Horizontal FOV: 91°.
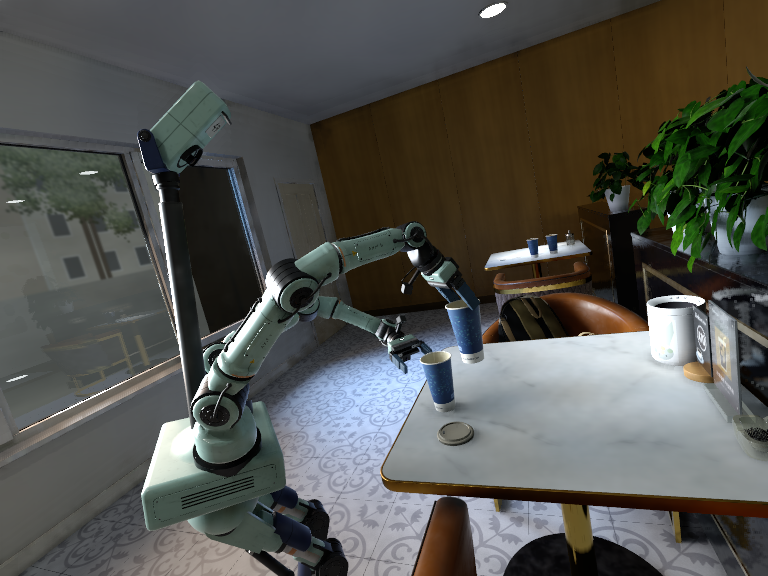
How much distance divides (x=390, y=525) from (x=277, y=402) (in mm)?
1841

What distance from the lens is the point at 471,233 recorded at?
4775 mm

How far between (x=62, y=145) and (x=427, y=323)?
363.9cm

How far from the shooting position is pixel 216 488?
85.6cm

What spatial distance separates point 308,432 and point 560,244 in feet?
9.00

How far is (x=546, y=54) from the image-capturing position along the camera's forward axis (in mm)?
4067

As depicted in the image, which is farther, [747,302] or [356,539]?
[356,539]

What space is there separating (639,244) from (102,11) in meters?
3.08

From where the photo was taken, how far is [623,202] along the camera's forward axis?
105.84 inches

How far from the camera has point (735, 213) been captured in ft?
2.62

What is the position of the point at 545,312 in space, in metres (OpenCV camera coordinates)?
(0.752, 0.114, 1.759)

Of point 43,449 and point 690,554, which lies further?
point 43,449

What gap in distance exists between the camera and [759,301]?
31.43 inches

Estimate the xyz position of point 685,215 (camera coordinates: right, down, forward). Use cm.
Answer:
(78.1, -18.8, 97.9)

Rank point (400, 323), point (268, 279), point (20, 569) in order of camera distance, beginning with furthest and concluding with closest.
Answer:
point (20, 569) → point (400, 323) → point (268, 279)

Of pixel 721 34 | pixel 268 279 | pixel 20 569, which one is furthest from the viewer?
pixel 721 34

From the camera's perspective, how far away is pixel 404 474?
851 mm

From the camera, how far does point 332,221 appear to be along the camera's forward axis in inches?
213.68

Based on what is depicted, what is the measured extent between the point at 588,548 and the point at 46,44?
3718mm

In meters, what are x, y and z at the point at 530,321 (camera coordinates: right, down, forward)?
(0.672, 0.154, 1.733)

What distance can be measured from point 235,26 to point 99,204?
2.82 metres

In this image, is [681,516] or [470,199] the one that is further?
[470,199]

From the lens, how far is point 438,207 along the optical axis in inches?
190.46
